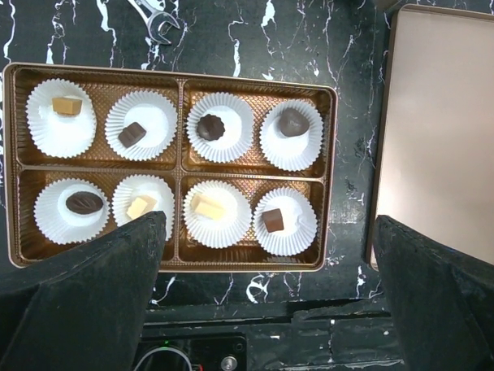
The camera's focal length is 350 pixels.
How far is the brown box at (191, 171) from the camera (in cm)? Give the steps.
Physical size ~ 32.2 cm
Opposite edges: (6, 164), (331, 177)
Size in pixels = sqrt((331 - 6)**2 + (177 - 164)**2) = 325 px
Depth = focal length * physical size / size in pixels = 350 * 32.2 / 325 = 34.7 cm
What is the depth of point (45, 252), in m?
0.364
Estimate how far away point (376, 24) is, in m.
0.413
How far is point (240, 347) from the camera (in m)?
0.444
